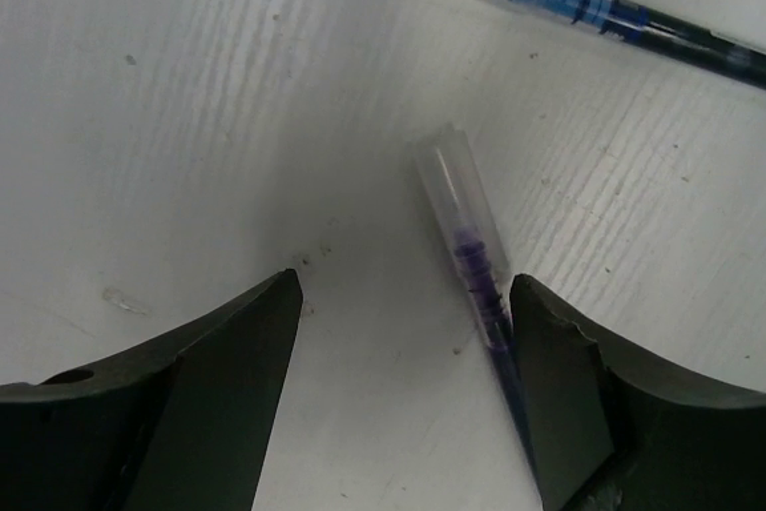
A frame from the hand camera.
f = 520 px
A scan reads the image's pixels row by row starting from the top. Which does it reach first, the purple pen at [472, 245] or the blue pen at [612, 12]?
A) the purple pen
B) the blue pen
B) the blue pen

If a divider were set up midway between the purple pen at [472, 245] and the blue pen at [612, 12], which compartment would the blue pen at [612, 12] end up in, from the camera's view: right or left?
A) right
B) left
A) right

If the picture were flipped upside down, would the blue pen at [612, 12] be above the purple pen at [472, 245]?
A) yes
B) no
B) no

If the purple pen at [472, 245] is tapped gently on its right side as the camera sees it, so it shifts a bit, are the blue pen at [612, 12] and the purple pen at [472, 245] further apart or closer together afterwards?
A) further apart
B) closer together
A) further apart

